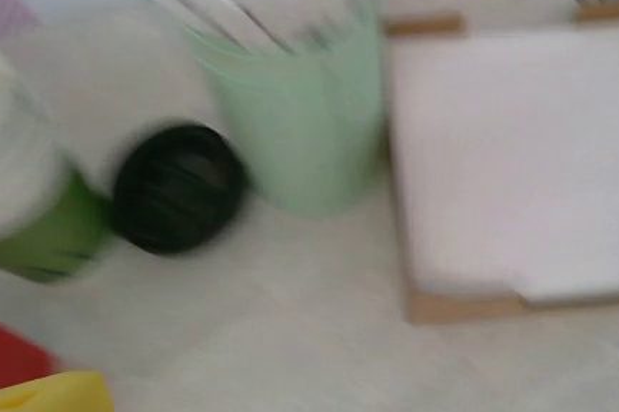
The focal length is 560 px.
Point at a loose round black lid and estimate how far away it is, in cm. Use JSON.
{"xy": [177, 186], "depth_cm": 38.1}
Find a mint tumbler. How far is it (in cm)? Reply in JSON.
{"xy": [306, 136], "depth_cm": 31.7}
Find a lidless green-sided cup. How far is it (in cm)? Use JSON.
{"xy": [10, 198], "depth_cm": 27.3}
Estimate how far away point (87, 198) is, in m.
0.337
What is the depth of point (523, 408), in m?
0.319
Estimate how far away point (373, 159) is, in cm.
37.5
